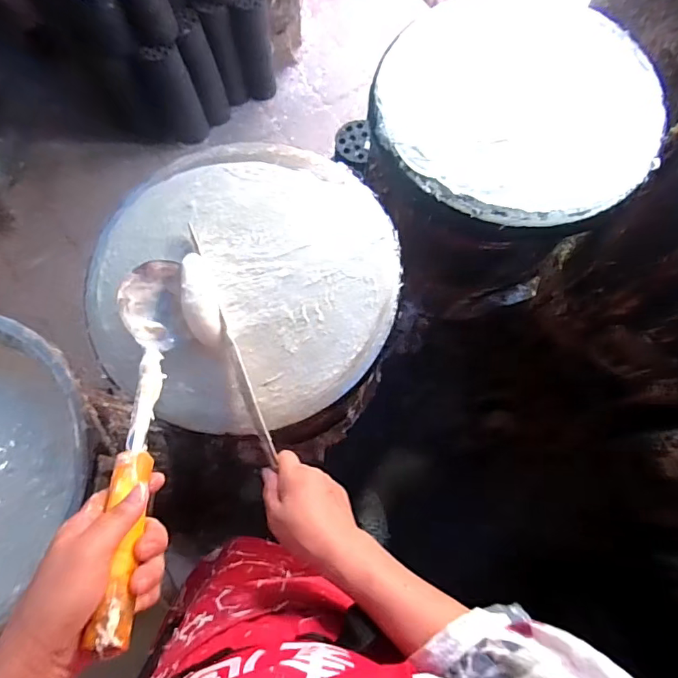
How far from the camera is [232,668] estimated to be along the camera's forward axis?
324mm

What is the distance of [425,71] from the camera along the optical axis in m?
0.656

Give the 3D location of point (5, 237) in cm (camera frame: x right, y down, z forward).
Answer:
(-107.9, -32.7, 153.6)

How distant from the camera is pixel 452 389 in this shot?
126.4 cm

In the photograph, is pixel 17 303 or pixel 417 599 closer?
pixel 417 599

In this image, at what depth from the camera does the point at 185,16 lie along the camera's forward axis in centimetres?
131.0

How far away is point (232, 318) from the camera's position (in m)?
0.542

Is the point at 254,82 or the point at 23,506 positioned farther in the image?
the point at 254,82

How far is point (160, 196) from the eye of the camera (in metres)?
0.604

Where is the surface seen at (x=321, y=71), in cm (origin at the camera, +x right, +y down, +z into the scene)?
(-6.1, -95.9, 169.8)

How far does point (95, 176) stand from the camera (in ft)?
5.461

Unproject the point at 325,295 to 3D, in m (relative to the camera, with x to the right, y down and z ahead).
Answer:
(-0.015, -0.050, 0.549)

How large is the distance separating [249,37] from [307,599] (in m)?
1.566

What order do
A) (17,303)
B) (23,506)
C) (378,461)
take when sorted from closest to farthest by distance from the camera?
(23,506), (378,461), (17,303)

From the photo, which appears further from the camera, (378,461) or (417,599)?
(378,461)

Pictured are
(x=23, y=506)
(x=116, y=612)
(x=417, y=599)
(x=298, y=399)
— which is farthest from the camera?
(x=23, y=506)

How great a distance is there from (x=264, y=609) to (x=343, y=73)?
5.786ft

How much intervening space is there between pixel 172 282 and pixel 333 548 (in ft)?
1.108

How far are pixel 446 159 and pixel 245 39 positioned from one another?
1.180 meters

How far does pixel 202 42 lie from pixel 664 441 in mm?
1593

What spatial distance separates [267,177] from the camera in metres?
0.599

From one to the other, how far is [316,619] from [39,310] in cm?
155.9

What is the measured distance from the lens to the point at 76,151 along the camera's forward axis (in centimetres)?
162.5
